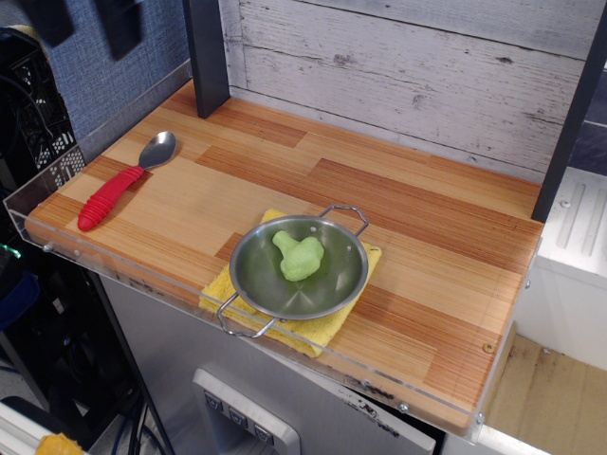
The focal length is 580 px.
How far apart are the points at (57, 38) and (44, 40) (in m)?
0.009
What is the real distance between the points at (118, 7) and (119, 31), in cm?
1.5
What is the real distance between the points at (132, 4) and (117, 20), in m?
0.015
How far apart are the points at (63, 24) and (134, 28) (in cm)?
5.8
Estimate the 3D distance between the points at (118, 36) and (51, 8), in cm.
6.4
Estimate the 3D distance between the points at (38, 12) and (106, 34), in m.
0.055
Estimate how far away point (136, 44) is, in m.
0.372
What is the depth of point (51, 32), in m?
0.380
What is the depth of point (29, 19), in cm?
37.0
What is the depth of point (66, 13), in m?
0.387
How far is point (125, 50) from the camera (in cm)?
35.8
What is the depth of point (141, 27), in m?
0.366
